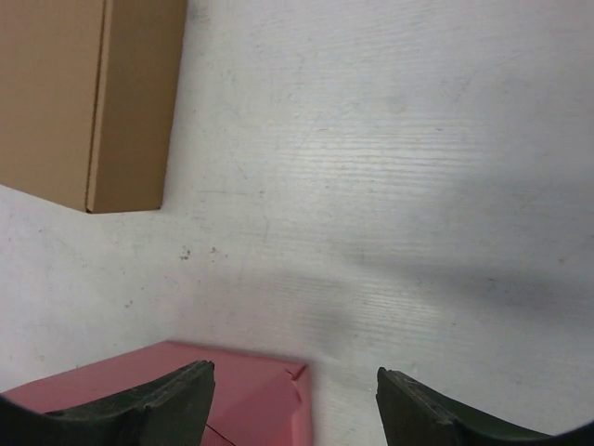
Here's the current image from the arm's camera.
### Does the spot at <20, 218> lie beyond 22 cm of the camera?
yes

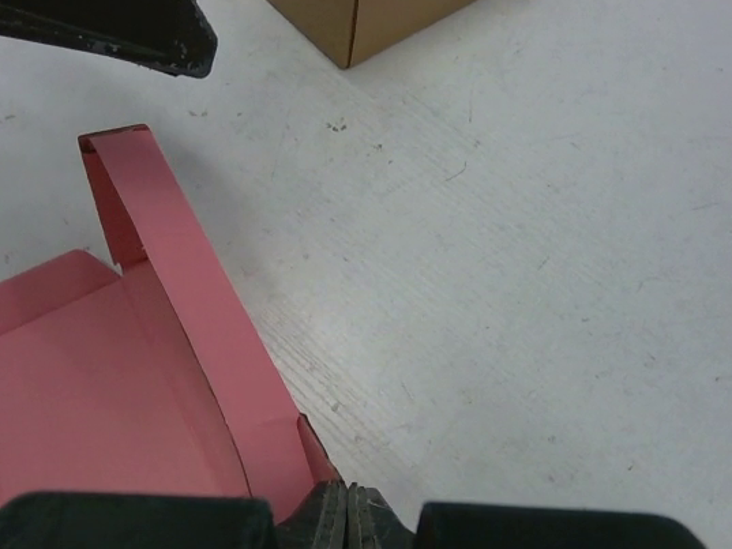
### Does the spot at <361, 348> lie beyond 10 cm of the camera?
yes

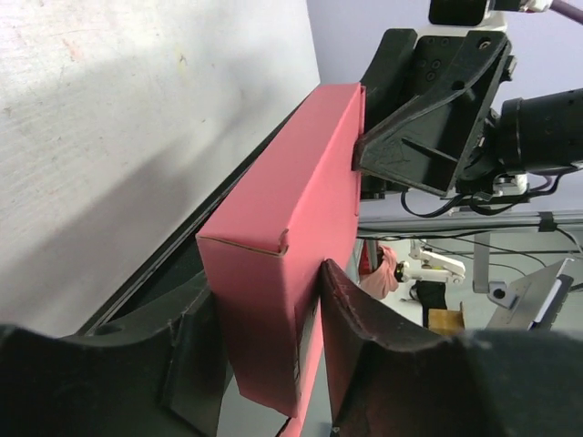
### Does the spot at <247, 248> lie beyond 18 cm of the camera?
no

